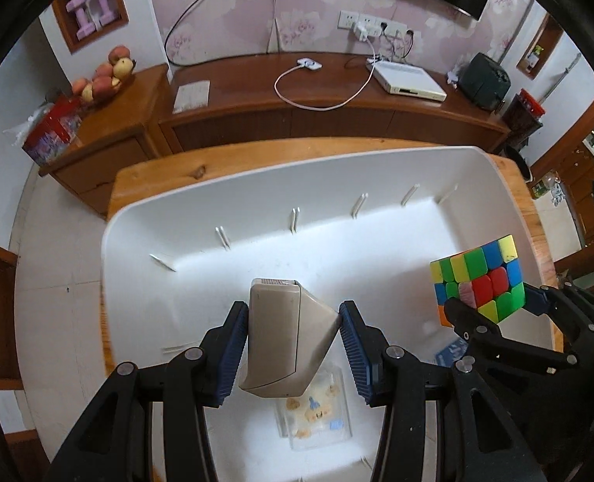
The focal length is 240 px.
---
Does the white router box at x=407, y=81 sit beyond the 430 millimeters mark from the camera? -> yes
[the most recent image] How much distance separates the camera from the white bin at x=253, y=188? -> 140 millimeters
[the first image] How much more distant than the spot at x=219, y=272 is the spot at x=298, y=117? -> 567 millimeters
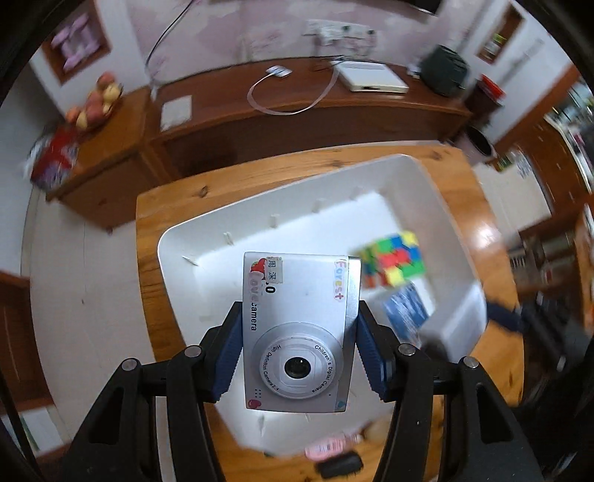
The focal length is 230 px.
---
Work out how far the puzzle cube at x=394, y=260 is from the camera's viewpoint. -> 232 millimeters
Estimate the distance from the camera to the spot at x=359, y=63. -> 820 millimeters
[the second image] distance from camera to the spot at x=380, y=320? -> 248 millimeters
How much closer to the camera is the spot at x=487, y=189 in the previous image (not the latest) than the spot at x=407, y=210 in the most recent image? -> 122 millimeters
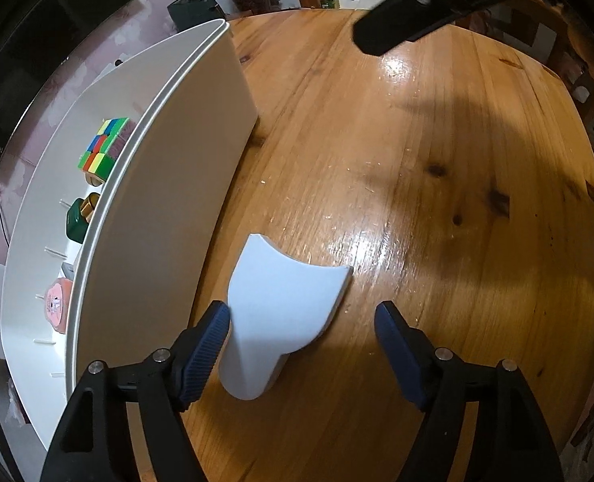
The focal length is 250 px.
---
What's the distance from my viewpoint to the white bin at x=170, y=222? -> 109 millimeters
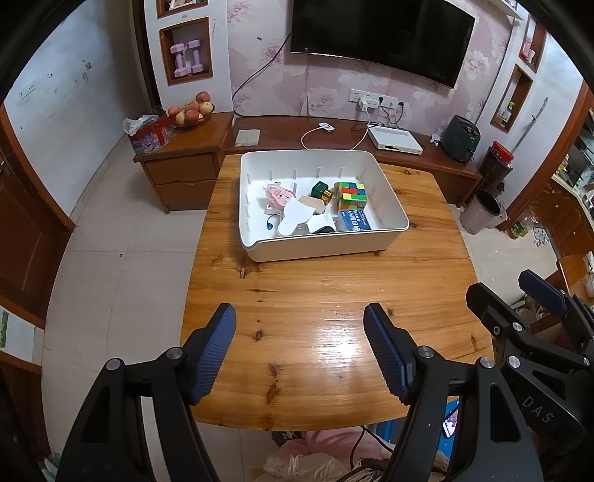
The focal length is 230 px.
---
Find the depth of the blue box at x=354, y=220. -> 452 millimeters
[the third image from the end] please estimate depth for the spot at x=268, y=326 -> 102 millimeters
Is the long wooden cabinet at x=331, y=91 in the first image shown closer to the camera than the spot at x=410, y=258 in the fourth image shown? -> no
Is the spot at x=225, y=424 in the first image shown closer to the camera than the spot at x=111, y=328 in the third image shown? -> no
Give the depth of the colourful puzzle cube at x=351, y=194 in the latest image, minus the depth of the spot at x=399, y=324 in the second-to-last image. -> 373 millimeters
